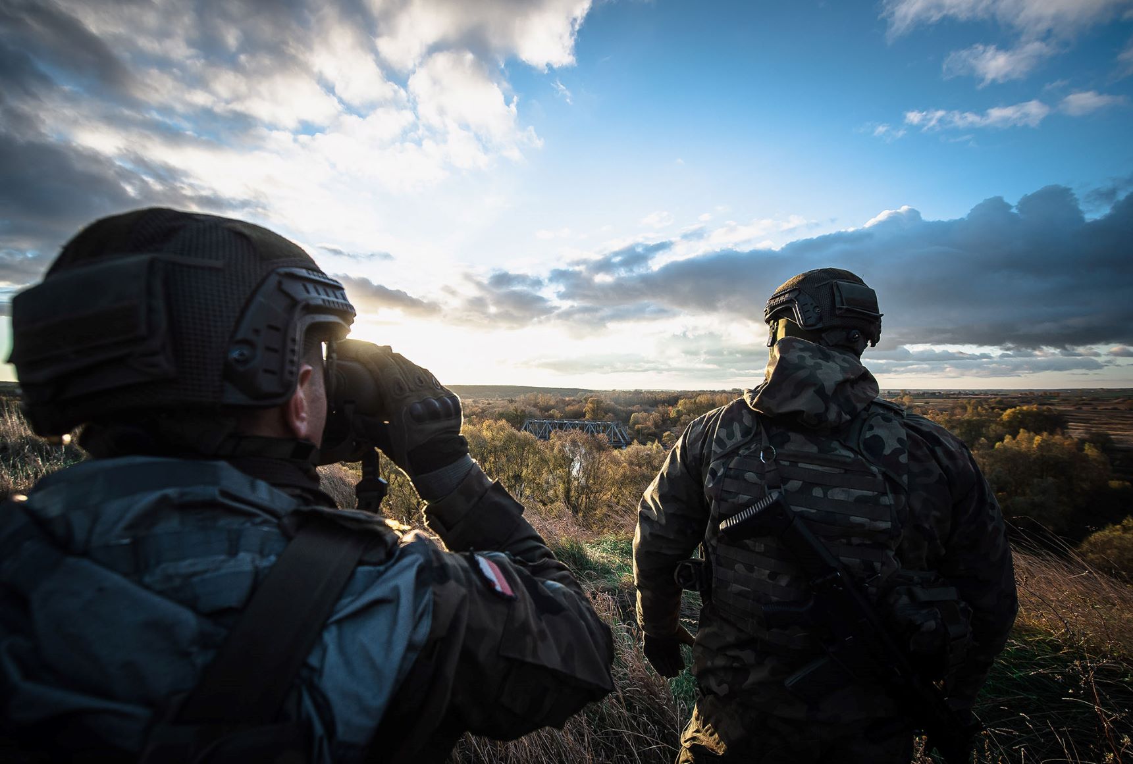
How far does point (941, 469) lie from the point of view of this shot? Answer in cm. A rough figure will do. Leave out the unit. 81
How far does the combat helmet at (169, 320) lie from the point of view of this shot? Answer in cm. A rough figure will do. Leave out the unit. 43
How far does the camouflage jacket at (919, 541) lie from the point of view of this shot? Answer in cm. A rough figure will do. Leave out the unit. 79
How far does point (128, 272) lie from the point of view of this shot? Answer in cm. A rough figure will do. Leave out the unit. 41
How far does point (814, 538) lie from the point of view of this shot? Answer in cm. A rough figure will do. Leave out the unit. 78
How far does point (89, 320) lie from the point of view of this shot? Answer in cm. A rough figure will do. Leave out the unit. 41
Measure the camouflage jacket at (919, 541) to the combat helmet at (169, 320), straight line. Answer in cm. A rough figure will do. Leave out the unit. 92
